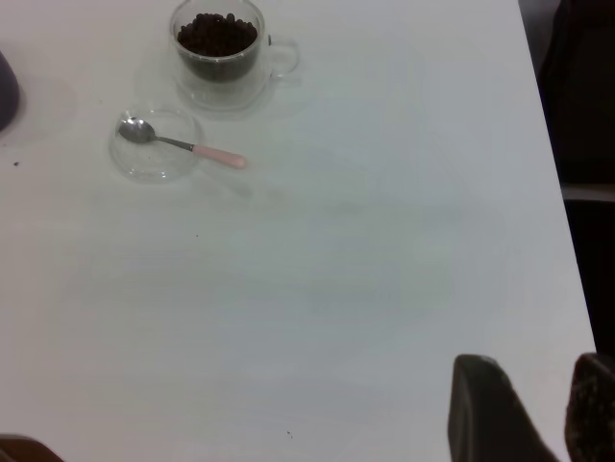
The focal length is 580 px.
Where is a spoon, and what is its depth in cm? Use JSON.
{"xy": [133, 129], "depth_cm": 55.9}
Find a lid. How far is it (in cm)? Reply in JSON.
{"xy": [157, 161], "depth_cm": 54.7}
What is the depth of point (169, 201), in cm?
52.8
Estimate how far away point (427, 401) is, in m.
0.455
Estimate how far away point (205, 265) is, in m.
0.500
